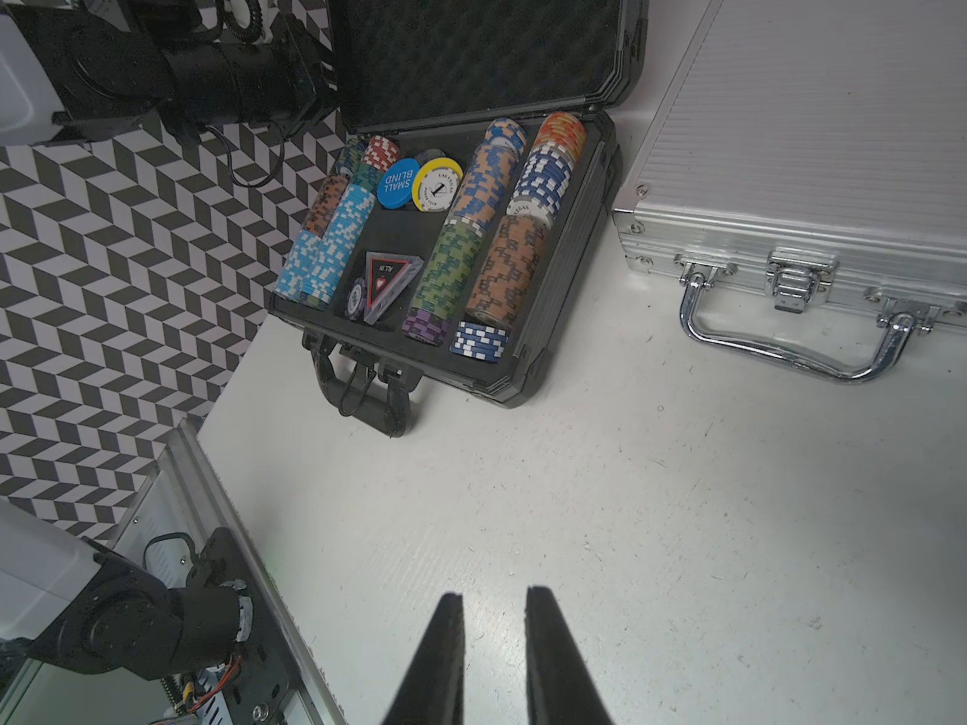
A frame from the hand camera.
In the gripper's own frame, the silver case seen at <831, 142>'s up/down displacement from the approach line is nine centimetres up.
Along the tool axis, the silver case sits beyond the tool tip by sixteen centimetres.
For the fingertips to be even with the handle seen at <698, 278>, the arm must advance eighteen centimetres.
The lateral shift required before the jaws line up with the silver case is eighteen centimetres to the right.
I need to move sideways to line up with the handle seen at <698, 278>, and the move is fourteen centimetres to the right.
